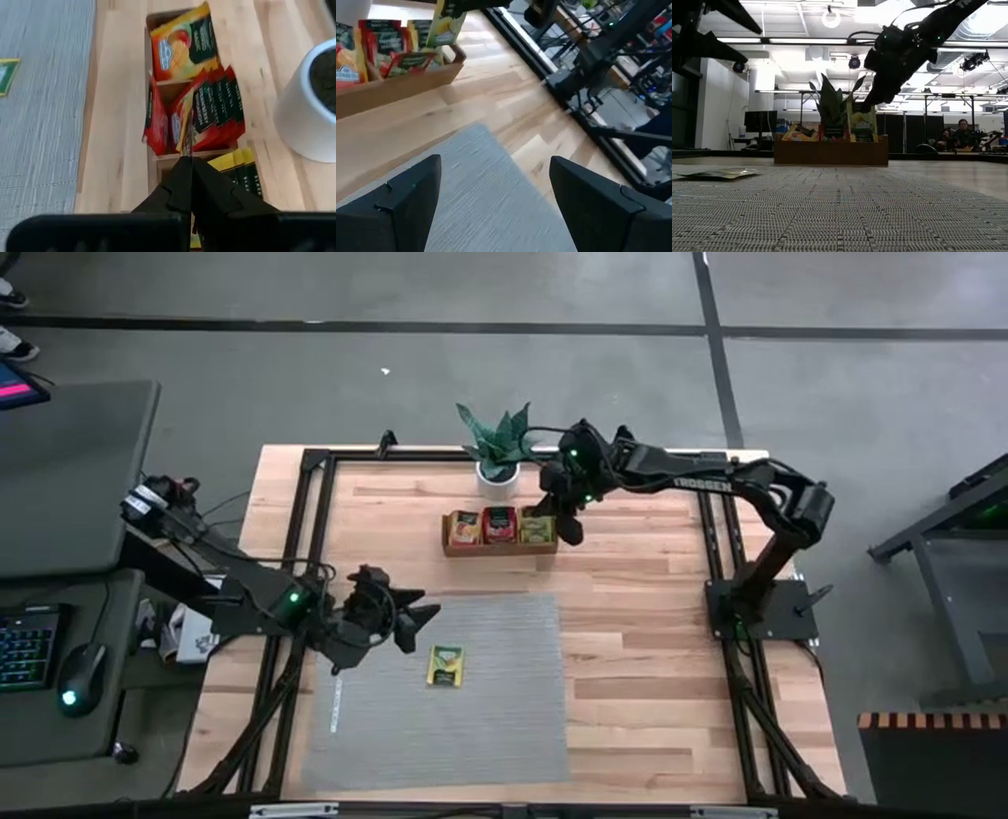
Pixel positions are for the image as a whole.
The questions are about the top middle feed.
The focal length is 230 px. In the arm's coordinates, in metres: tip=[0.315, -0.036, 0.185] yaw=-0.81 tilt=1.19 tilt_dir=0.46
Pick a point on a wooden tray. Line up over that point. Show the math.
Wooden tray: at (359, 95)
Where the gripper would land: (379, 250)
Gap right in the image: about -0.078 m
Gap up in the image: about 0.146 m
Image right, in the arm's axes = (cos(yaw), sin(yaw)) = (cos(-0.81), sin(-0.81)) = (0.689, -0.724)
Image up, in the arm's axes = (-sin(yaw), cos(yaw)) = (0.724, 0.689)
Move = gap right * image right + gap up * image up = -0.078 * (0.689, -0.724) + 0.146 * (0.724, 0.689) = (0.052, 0.157) m
New position = tip + move = (0.315, -0.036) + (0.052, 0.157) = (0.367, 0.121) m
Distance to move = sqrt(0.052^2 + 0.157^2) = 0.165 m
Already lined up (within 0.02 m)? 0.165 >= 0.02, so no
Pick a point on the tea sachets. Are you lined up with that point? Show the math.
Tea sachets: at (336, 48)
Where the gripper would land: (379, 250)
Gap right in the image: about -0.117 m
Gap up in the image: about 0.166 m
Image right, in the arm's axes = (cos(yaw), sin(yaw)) = (cos(-0.81), sin(-0.81)) = (0.689, -0.724)
Image up, in the arm's axes = (-sin(yaw), cos(yaw)) = (0.724, 0.689)
Move = gap right * image right + gap up * image up = -0.117 * (0.689, -0.724) + 0.166 * (0.724, 0.689) = (0.040, 0.199) m
New position = tip + move = (0.315, -0.036) + (0.040, 0.199) = (0.355, 0.163) m
Distance to move = sqrt(0.040^2 + 0.199^2) = 0.203 m
Lined up (within 0.02 m)? 0.203 >= 0.02, so no
